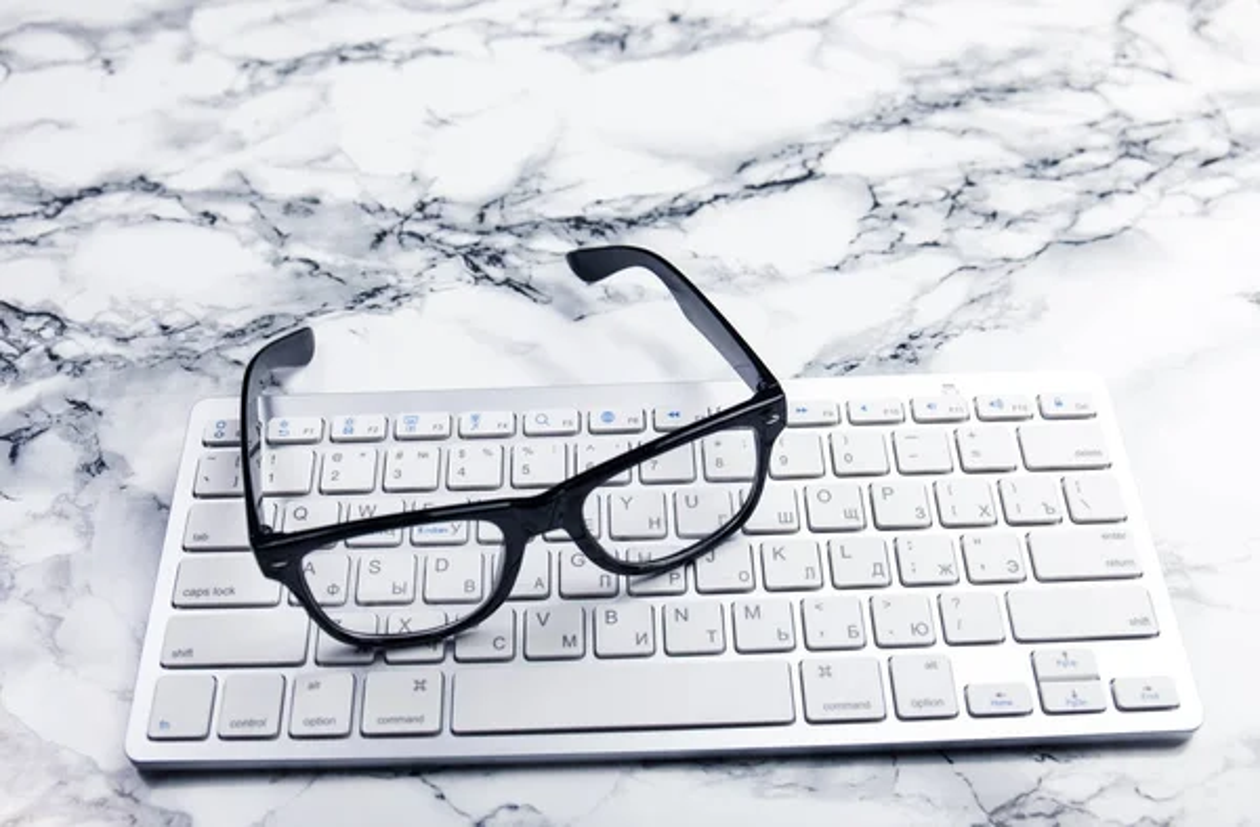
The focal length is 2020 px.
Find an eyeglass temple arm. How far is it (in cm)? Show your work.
Location: (685, 299)
Opposite edges: (574, 250), (778, 380)
Apparent size = √((778 − 574)² + (380 − 250)²) = 242 px
Actual size ≈ 7.4 cm
Depth = focal length × actual size / apparent size = 2020 × 7.4 / 242 = 61.8 cm
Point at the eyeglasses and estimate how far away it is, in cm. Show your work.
Location: (498, 519)
Opposite edges: (250, 544), (784, 414)
Apparent size = √((784 − 250)² + (544 − 414)²) = 550 px
Actual size ≈ 15.3 cm
Depth = focal length × actual size / apparent size = 2020 × 15.3 / 550 = 56.2 cm
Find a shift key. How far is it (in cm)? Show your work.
Location: (1082, 613)
Opposite edges: (1011, 613), (1153, 613)
Apparent size = 1153 − 1011 = 142 px
Actual size ≈ 4.0 cm
Depth = focal length × actual size / apparent size = 2020 × 4.0 / 142 = 56.9 cm
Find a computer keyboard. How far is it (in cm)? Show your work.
Location: (706, 651)
Opposite edges: (152, 609), (1151, 567)
Apparent size = √((1151 − 152)² + (609 − 567)²) = 1000 px
Actual size ≈ 27.8 cm
Depth = focal length × actual size / apparent size = 2020 × 27.8 / 1000 = 56.2 cm
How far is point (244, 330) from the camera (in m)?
0.637
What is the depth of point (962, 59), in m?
0.700
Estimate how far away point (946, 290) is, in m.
0.645
